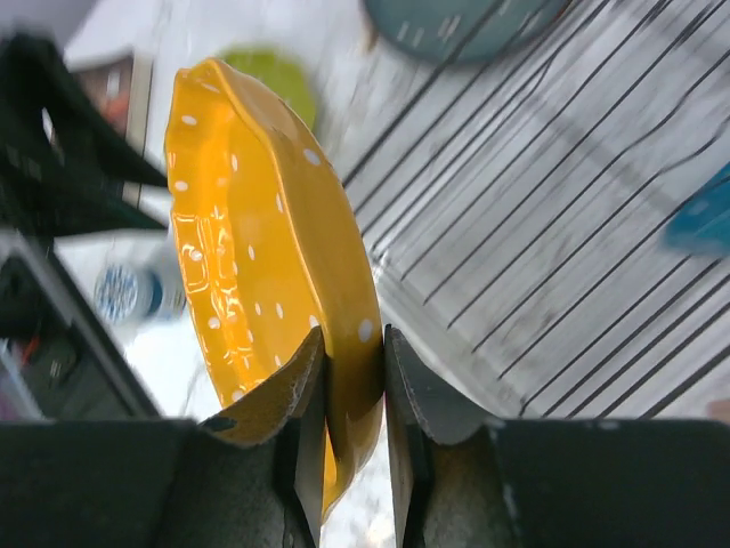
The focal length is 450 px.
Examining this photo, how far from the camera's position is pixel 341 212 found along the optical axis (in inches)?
5.49

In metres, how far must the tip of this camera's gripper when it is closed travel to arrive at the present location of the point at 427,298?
0.278

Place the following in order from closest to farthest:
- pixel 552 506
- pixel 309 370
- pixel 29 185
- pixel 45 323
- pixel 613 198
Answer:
pixel 552 506 → pixel 309 370 → pixel 29 185 → pixel 613 198 → pixel 45 323

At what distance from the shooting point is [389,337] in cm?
12.9

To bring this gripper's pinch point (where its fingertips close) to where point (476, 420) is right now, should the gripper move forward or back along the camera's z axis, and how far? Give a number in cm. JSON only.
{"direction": "back", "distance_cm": 7.5}

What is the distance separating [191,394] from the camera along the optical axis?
508 mm

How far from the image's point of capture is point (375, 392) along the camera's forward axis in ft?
0.451

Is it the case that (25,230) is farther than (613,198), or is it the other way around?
(613,198)

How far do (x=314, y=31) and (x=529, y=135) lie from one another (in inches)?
10.14

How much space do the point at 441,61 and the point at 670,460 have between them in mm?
456

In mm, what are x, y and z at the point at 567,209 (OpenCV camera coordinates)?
(176, -57, 383)

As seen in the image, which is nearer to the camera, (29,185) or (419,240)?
(29,185)

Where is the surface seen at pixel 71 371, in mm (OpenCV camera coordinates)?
(-374, 123, 566)

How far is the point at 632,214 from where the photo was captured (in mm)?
365

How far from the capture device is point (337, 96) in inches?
18.32

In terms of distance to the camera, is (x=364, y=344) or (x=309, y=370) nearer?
(x=309, y=370)

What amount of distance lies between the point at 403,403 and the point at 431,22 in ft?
1.437

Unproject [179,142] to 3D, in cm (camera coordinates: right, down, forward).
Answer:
(-9.4, -6.8, 22.7)

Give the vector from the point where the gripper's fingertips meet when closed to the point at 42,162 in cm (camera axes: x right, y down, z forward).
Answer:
(-18.3, -8.6, 10.5)

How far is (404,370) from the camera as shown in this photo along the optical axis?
10.4cm

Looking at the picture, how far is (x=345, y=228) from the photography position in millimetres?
138

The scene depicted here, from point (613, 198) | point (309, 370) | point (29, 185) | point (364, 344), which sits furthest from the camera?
point (613, 198)

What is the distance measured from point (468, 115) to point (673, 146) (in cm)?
17.0

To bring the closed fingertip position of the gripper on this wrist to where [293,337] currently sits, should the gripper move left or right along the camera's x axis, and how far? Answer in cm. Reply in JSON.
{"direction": "left", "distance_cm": 3.0}

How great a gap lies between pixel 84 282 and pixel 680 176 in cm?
66.1

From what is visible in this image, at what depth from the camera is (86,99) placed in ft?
0.924

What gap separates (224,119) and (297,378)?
15.7cm
